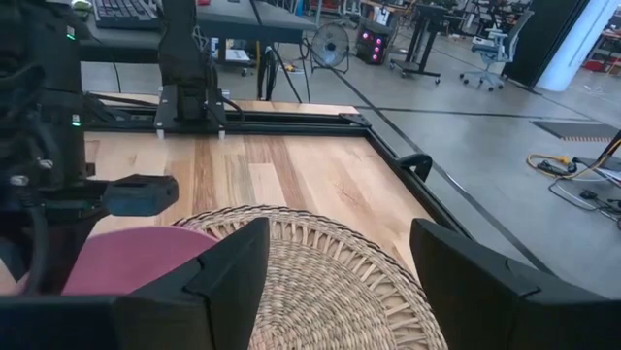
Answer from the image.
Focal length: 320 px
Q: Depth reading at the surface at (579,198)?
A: 2.49 metres
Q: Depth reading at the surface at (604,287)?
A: 1.72 metres
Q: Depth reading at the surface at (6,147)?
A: 0.19 metres
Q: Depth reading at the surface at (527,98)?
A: 4.76 metres
